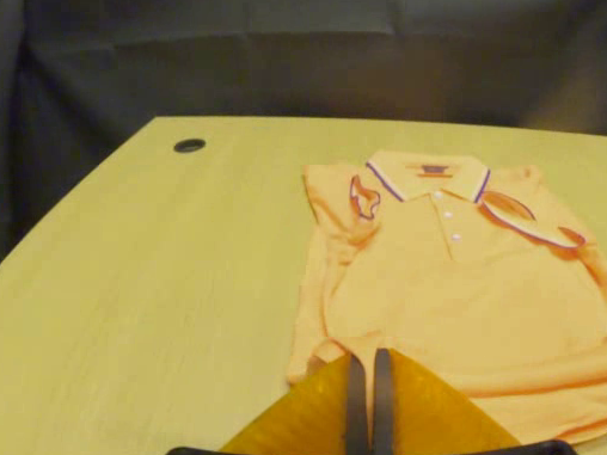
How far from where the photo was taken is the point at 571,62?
57.7 centimetres

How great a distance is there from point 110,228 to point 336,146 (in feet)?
1.28

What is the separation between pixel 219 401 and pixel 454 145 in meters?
0.58

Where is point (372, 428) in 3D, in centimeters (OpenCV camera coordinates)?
(1.6, 6.5, 9.4)

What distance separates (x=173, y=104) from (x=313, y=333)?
2.360ft

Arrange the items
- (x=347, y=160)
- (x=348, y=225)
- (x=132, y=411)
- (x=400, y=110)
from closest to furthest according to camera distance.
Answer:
1. (x=132, y=411)
2. (x=348, y=225)
3. (x=347, y=160)
4. (x=400, y=110)

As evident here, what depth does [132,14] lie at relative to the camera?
675 mm

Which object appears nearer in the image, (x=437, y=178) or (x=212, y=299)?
(x=212, y=299)

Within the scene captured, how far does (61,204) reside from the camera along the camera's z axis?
1.628 ft

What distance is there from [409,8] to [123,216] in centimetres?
64.2

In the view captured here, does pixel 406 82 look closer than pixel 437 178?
No

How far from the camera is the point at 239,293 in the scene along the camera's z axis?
361mm

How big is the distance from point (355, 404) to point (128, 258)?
36.5 centimetres

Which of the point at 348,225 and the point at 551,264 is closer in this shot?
the point at 551,264

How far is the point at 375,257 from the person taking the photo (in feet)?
1.29

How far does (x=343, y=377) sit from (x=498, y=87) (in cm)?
75.9

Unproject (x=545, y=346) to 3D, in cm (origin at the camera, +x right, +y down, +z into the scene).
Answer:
(20.0, 12.5, 26.7)

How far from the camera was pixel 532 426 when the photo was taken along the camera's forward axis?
190mm

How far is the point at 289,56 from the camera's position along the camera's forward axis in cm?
70.1

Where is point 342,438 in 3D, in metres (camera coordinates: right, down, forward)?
(0.008, 0.066, 0.090)

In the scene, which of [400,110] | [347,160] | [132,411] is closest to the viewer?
[132,411]

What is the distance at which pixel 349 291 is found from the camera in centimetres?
35.3

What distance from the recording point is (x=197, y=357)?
0.30m
